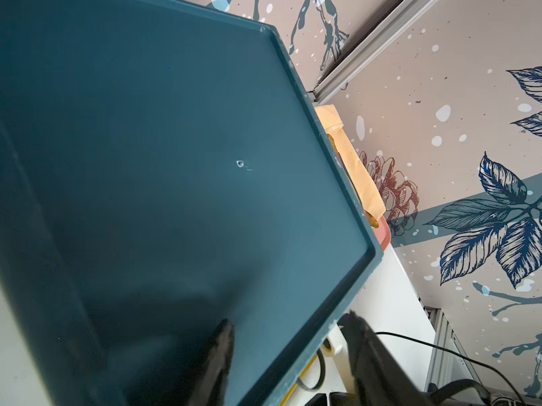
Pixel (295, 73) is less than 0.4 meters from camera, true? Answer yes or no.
yes

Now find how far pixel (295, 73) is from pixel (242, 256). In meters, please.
0.148 meters

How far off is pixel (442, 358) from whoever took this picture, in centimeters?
59.2 centimeters

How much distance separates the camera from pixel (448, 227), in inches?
22.9 inches

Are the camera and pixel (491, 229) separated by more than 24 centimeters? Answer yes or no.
yes

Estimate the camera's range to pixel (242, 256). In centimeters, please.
11.4 centimeters

